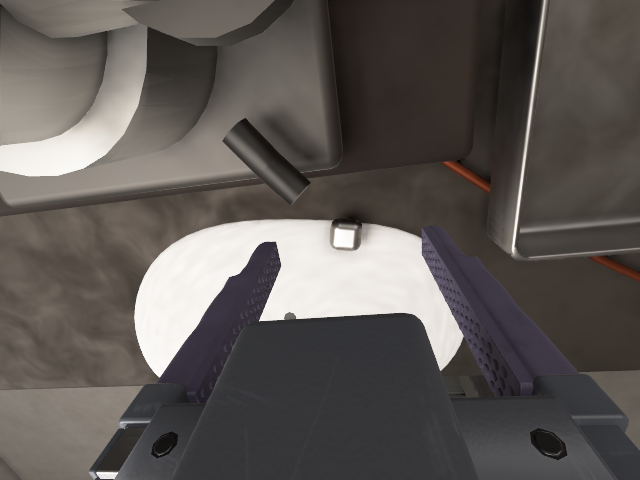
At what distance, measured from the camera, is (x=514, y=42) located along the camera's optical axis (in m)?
0.181

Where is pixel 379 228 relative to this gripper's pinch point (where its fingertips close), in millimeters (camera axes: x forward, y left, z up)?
(95, -37, 15)

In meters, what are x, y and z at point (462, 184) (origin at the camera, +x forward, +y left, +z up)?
(0.245, -0.119, 0.046)

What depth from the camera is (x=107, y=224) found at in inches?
11.37

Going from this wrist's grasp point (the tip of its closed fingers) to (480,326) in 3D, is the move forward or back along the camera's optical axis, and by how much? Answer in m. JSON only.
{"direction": "back", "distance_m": 0.078}

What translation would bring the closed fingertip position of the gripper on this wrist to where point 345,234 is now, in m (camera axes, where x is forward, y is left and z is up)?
(0.079, -0.005, 0.009)

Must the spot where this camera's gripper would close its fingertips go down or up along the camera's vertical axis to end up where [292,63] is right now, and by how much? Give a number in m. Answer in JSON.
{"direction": "up", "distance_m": 0.089}

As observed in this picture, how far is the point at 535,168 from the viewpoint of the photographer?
225mm

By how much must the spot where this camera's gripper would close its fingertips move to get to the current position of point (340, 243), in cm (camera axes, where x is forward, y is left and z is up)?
(8.1, -0.1, 0.1)

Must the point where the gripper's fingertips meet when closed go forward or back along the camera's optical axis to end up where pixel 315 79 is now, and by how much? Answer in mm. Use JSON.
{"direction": "back", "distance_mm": 25}

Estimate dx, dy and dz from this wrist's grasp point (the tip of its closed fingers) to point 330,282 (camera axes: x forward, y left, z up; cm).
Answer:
(11.1, 0.6, -3.6)

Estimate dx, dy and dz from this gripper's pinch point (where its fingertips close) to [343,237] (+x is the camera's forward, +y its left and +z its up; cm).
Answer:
(8.0, -0.4, 0.6)

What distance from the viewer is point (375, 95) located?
0.558ft

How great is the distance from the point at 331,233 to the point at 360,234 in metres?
0.025

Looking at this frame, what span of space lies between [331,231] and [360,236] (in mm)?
25

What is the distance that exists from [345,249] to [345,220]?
2.5cm

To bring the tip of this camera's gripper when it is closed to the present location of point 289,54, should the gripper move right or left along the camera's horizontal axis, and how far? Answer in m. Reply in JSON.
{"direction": "left", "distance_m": 0.030}

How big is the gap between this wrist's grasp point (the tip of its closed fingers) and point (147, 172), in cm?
12.3

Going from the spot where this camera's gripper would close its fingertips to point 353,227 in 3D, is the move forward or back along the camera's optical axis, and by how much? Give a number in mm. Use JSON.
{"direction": "forward", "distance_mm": 77}

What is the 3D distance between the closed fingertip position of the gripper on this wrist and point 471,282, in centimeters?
7.4
